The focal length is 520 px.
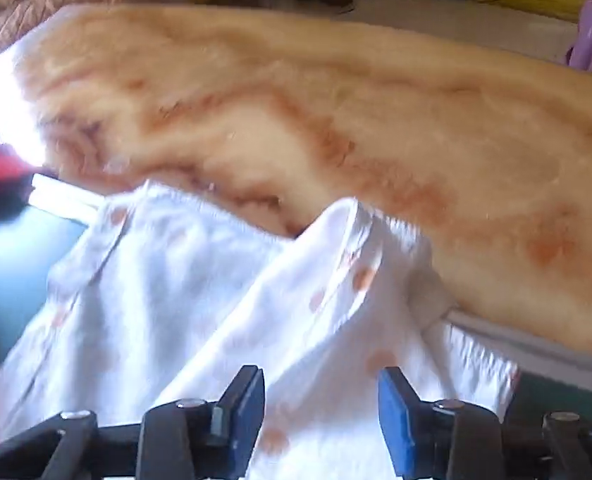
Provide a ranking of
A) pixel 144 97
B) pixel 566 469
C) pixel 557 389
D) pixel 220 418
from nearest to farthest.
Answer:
pixel 566 469 → pixel 220 418 → pixel 557 389 → pixel 144 97

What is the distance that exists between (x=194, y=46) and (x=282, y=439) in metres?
0.39

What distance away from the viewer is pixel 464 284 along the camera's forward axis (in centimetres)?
25.9

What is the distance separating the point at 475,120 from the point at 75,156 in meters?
0.30

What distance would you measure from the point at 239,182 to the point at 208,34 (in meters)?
0.22

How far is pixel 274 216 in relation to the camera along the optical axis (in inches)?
12.07

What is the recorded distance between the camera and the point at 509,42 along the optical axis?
4.371 feet

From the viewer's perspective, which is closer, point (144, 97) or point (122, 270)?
point (122, 270)

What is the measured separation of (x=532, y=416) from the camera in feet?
0.63

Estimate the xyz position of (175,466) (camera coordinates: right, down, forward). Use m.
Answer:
(-0.018, 0.034, 0.072)

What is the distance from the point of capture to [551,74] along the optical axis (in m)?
0.38

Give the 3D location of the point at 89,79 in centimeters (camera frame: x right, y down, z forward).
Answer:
(-19.6, -15.3, 45.5)

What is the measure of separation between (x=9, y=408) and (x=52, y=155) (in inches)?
8.92

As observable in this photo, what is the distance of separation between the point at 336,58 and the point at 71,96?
9.50 inches

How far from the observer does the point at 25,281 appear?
0.28m

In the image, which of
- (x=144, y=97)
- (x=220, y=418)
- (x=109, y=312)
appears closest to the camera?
(x=220, y=418)

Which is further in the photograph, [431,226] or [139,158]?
[139,158]

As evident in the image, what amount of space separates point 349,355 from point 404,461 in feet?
0.37

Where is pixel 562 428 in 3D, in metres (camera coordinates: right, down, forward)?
(0.045, 0.032, 0.076)

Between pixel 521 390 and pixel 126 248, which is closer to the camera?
pixel 521 390

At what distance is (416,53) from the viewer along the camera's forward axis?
41.0 cm

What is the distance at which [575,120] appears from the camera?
0.34 meters

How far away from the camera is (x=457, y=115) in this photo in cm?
35.1
